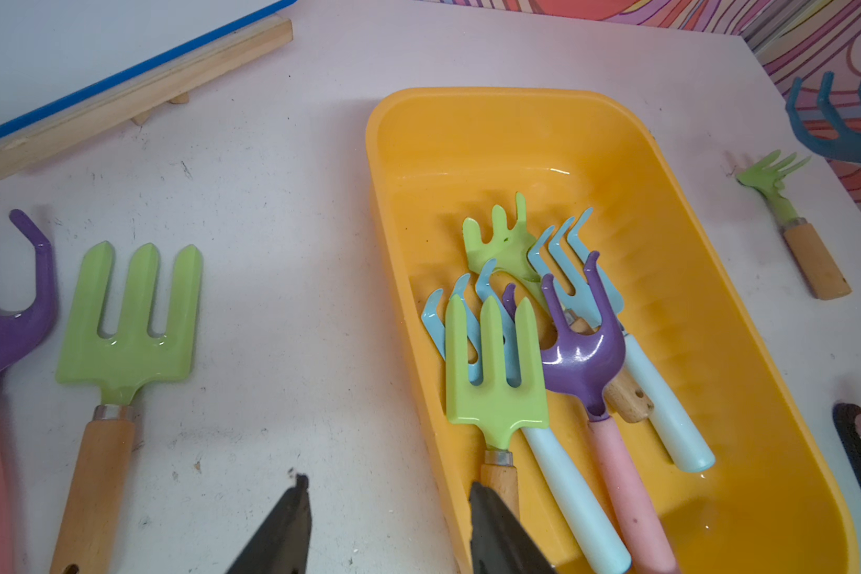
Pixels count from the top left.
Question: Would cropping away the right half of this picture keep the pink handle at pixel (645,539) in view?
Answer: no

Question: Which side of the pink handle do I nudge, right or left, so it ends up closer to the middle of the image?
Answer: right

